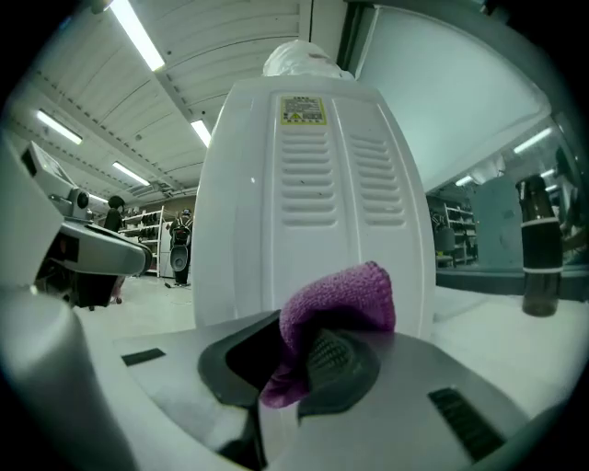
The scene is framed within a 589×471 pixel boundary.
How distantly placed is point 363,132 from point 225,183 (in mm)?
176

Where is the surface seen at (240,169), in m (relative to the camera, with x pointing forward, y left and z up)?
(0.129, 0.056, 0.073)

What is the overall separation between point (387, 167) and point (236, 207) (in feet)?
0.57

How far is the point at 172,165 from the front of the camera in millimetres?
2545

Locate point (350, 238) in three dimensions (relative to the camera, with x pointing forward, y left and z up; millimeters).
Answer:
(125, -52, 2)

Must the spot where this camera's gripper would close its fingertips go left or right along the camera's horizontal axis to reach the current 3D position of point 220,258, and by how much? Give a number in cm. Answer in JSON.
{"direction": "left", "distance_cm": 6.1}

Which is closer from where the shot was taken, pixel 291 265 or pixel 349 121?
pixel 291 265

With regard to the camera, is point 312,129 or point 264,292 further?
point 312,129

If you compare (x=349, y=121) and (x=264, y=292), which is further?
(x=349, y=121)

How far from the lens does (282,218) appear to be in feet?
0.41

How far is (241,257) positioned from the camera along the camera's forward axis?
119 mm

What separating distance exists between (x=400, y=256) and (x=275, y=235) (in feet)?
0.42

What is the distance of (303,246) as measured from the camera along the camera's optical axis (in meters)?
0.12

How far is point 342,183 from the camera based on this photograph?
130mm

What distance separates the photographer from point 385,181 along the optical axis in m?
0.13

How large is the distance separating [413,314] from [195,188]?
185.37 inches

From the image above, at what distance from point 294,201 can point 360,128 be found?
0.452 feet

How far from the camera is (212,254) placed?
0.388 ft

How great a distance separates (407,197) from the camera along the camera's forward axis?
132mm

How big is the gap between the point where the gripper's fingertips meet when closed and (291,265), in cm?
3.4

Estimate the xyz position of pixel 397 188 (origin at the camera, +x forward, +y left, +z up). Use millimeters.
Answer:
(133, -117, 60)

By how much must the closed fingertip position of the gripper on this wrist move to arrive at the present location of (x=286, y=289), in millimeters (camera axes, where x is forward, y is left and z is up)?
(11, 0, 10)

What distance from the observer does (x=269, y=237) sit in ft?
0.40

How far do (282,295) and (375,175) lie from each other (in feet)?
0.52

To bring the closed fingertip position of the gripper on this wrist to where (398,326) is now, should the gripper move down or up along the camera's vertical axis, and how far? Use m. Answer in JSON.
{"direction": "down", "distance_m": 0.039}
